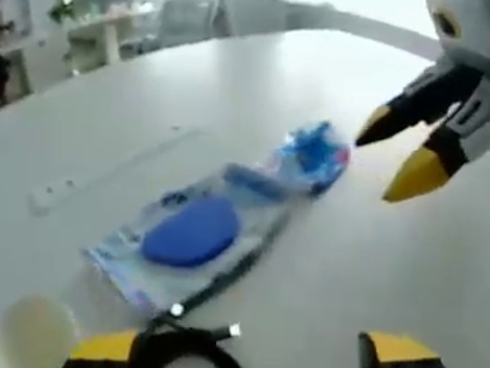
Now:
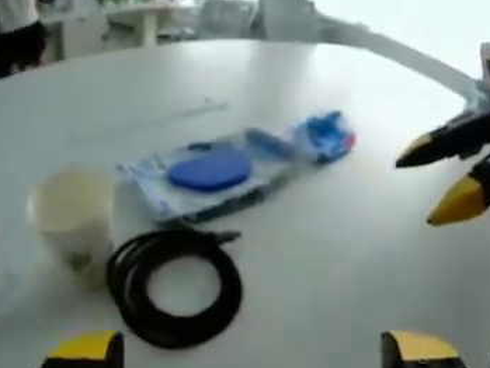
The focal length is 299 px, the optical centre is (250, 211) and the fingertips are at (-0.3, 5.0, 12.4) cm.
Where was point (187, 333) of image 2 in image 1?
out of view
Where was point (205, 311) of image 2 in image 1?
out of view
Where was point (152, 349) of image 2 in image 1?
out of view
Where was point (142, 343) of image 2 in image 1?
out of view
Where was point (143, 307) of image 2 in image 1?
out of view
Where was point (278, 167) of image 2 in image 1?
[269, 216]
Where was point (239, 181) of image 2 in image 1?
[226, 246]
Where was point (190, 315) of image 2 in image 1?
out of view
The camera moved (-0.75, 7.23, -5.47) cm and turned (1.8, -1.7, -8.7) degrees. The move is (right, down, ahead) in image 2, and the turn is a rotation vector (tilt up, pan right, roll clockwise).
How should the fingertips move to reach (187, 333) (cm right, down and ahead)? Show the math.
Match in image 1: out of view, so can't triangulate
Depth by eye ~ 20.0 cm
Right of the camera ~ -4.6 cm
Down from the camera ~ 8.9 cm
Offset = (right, down, depth) - fingertips = (-4.6, 8.9, 20.0) - (-0.3, 5.0, 12.4) = (-4.3, 3.9, 7.6) cm
Between the fingers? no
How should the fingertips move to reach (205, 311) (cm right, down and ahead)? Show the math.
Match in image 1: out of view, so can't triangulate
Depth by eye ~ 21.5 cm
Right of the camera ~ -3.4 cm
Down from the camera ~ 7.5 cm
Offset = (right, down, depth) - fingertips = (-3.4, 7.5, 21.5) - (-0.3, 5.0, 12.4) = (-3.1, 2.5, 9.1) cm
Between the fingers? no
